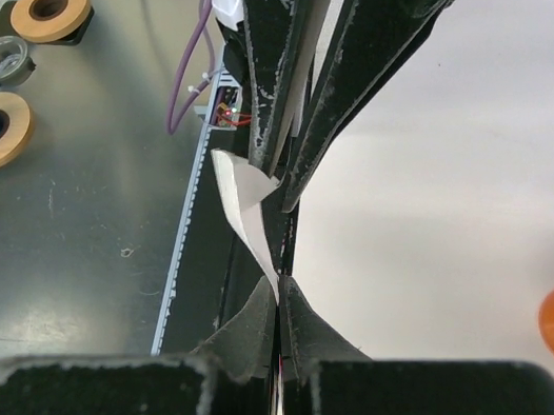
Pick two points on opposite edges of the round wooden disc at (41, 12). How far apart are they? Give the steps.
Actual size ≈ 11.6 cm
Endpoints: (12, 12), (88, 12)
Apparent size = 88 - 12 = 76 px
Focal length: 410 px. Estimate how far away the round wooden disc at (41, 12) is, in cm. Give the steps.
Depth = focal length × actual size / apparent size = 410 × 11.6 / 76 = 62.6 cm
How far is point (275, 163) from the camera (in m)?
0.131
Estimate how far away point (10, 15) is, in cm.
64.9
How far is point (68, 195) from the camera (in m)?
0.527
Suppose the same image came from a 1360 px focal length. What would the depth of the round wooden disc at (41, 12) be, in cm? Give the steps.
Depth = focal length × actual size / apparent size = 1360 × 11.6 / 76 = 207.6 cm
